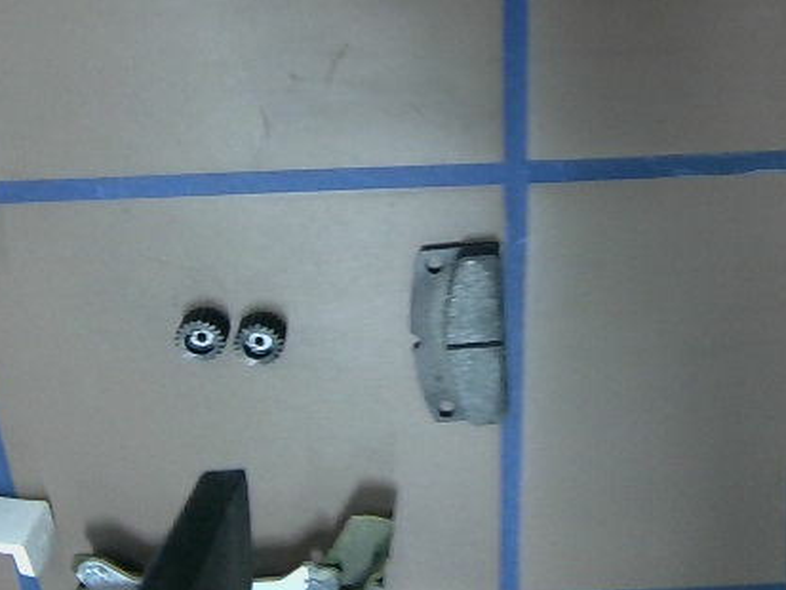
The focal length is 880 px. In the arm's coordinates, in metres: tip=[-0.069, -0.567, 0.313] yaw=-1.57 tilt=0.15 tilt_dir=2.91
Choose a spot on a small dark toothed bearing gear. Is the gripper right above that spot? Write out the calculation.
Small dark toothed bearing gear: pixel (200, 335)
Where the gripper would land: (495, 173)
Offset right in the picture ≈ -0.131 m
Offset up in the picture ≈ -0.074 m
Picture right, in the arm's axes = (cos(yaw), sin(yaw)) = (cos(-1.57), sin(-1.57)) = (0.001, -1.000)
Picture up, in the arm's axes = (-sin(yaw), cos(yaw)) = (1.000, 0.001)
Move = offset right · picture right + offset up · picture up = -0.131 · (0.001, -1.000) + (-0.074) · (1.000, 0.001) = (-0.074, 0.131) m
New position = tip + move = (-0.069, -0.567) + (-0.074, 0.131) = (-0.143, -0.436) m
Length of the move = √((-0.074)² + 0.131²) = 0.150 m
Lined up (within 0.02 m)? 0.150 ≥ 0.02, so no
